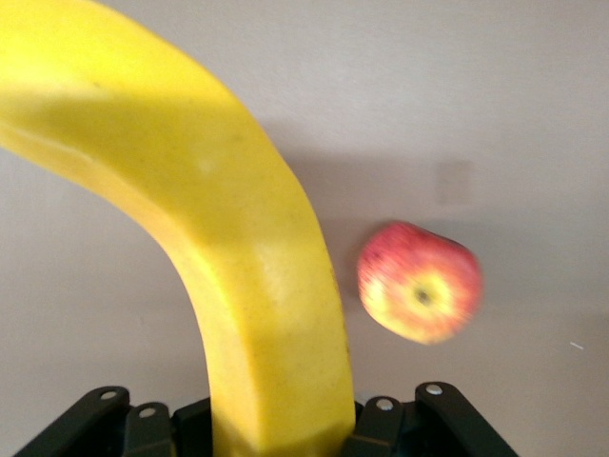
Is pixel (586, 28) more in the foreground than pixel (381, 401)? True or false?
false

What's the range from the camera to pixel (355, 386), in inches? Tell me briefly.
11.1 in or so.

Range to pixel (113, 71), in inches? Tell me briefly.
2.7 in from the camera.

